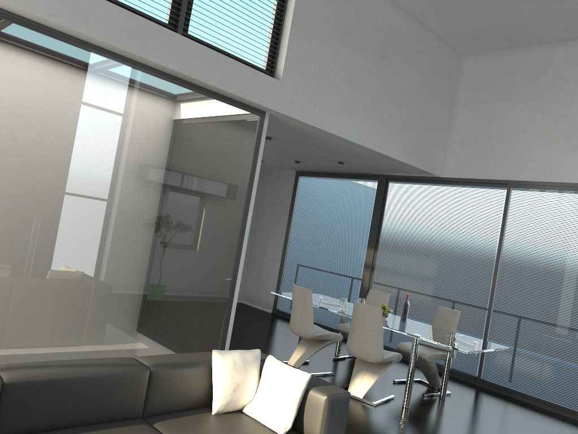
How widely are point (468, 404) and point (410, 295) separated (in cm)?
203

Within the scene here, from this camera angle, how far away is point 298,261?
9.06 m

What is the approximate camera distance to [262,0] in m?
4.92

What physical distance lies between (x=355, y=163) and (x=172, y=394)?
16.7 ft

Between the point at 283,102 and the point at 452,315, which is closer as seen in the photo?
the point at 283,102

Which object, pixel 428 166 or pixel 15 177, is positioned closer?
pixel 15 177

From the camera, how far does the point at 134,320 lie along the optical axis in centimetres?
428

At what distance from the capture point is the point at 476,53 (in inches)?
281

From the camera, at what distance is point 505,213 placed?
654 centimetres

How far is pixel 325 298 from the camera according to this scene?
6.85 metres

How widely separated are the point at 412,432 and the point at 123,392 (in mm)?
2747

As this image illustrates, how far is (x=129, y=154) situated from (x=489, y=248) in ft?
15.7

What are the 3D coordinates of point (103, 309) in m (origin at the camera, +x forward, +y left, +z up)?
(4.08, 1.51, -0.75)

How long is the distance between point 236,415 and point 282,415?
0.31 meters

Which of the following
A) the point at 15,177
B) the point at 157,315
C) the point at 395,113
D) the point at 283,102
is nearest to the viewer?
the point at 15,177

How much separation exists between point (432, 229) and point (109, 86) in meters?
4.96

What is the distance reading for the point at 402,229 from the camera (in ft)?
25.1

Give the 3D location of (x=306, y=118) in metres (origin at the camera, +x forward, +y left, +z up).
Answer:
(5.26, -0.19, 1.04)

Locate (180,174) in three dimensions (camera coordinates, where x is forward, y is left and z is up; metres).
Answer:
(4.45, 0.97, 0.38)

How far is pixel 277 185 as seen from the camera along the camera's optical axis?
973cm

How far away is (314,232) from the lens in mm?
8876

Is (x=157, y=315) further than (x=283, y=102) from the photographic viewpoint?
No

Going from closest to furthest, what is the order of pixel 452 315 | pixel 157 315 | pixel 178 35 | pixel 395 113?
1. pixel 178 35
2. pixel 157 315
3. pixel 452 315
4. pixel 395 113
